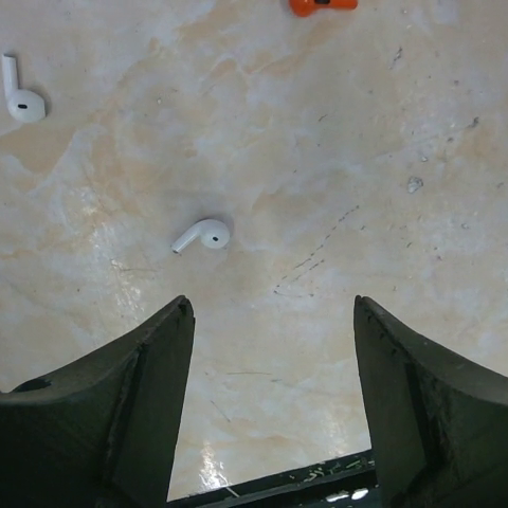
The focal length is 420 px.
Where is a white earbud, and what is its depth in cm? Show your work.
Position in the image: (25, 105)
Edge pixels: (2, 71), (36, 120)
Apparent span = √((36 − 2)² + (120 − 71)²) = 60 px
Actual span ≈ 2.8 cm
Depth = focal length × actual span / apparent span = 420 × 2.8 / 60 = 19.6 cm
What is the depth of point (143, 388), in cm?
9.3
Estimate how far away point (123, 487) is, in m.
0.08
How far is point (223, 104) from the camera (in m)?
0.21
